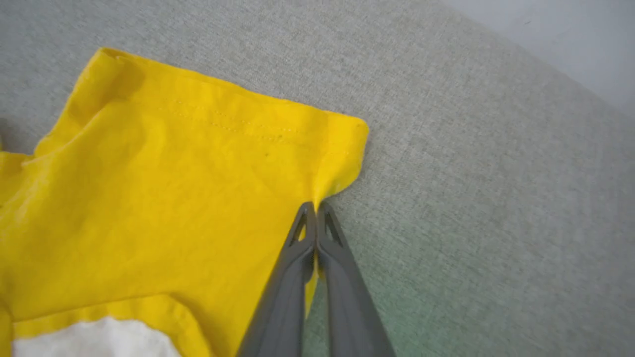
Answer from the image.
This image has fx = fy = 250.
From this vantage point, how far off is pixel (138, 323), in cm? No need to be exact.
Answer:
9 centimeters
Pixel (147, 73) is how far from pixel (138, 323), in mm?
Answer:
110 millimeters
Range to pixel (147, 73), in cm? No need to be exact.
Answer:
12 centimeters
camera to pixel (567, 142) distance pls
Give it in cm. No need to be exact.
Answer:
14 centimeters
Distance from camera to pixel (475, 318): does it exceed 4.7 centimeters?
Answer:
yes
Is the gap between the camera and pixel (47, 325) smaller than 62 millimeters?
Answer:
no
